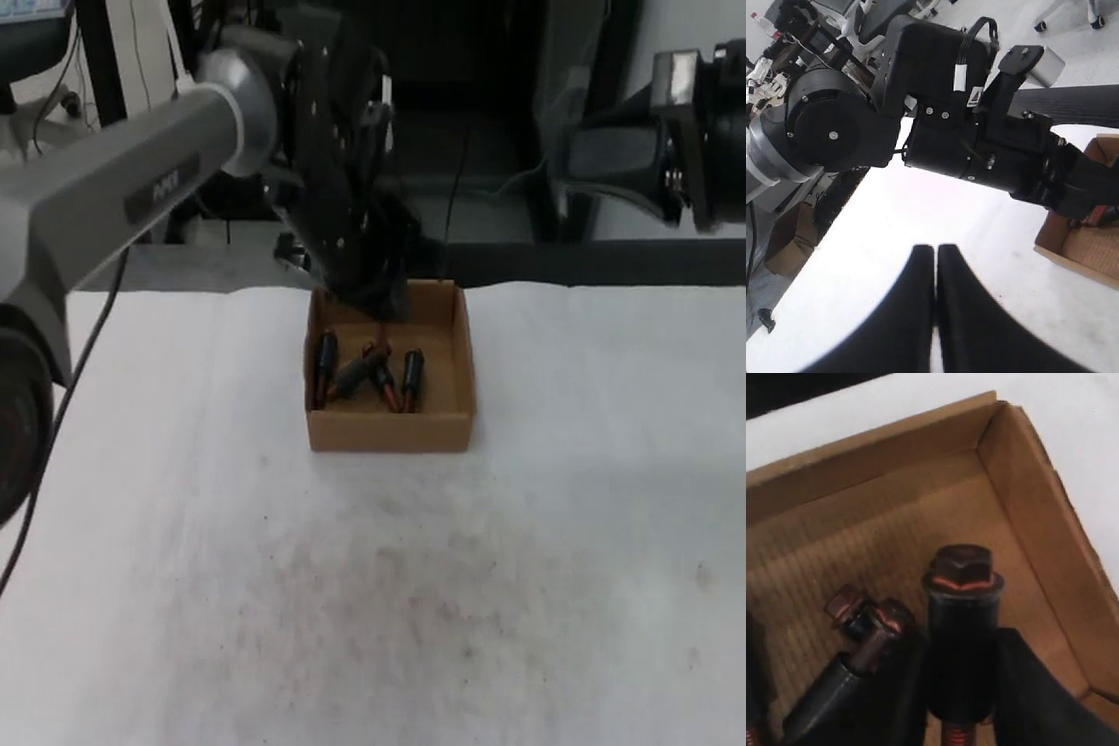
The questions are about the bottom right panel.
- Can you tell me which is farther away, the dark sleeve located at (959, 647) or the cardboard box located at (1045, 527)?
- the cardboard box
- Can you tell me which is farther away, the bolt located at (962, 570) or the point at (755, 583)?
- the point at (755, 583)
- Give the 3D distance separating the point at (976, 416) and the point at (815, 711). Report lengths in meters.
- about 0.132 meters
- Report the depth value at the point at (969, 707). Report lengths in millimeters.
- about 107 millimeters
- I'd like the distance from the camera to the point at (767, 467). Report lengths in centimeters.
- about 15.1 centimeters
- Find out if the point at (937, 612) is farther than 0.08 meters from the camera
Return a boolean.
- true
